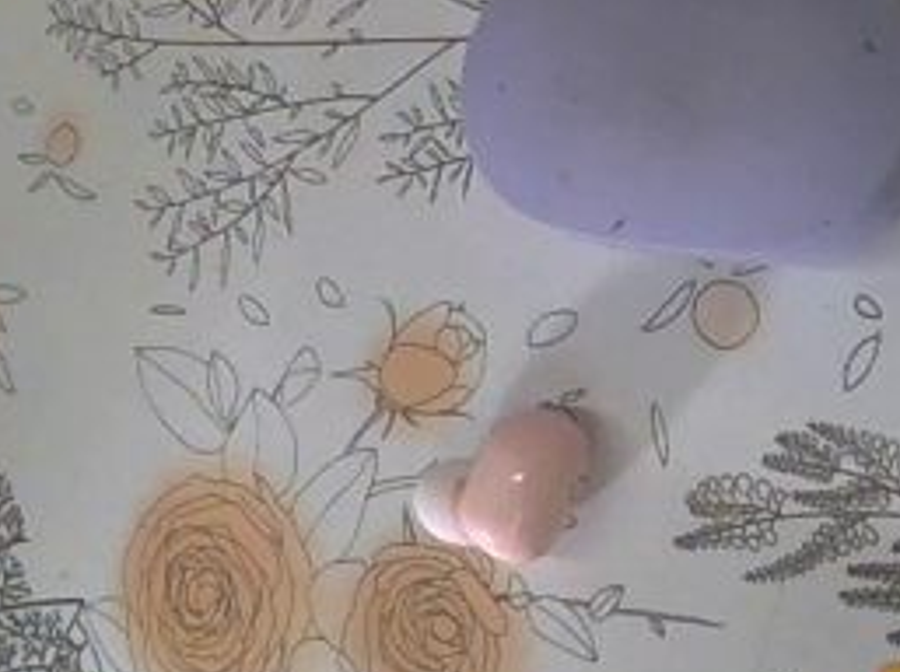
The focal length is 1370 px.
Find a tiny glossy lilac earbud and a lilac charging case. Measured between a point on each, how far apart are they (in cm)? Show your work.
Tiny glossy lilac earbud: pixel (506, 502), depth: about 18.4 cm
Lilac charging case: pixel (677, 89), depth: about 16.4 cm
Difference across the image: about 5.7 cm
Depth difference = 18.4 - 16.4 = 2.0 cm
Distance = sqrt(difference across the image^2 + depth difference^2) = sqrt(5.7^2 + 2.0^2) = 6.0 cm
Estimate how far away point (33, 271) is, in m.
0.26
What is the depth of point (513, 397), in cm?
20.0
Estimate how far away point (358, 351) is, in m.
0.22
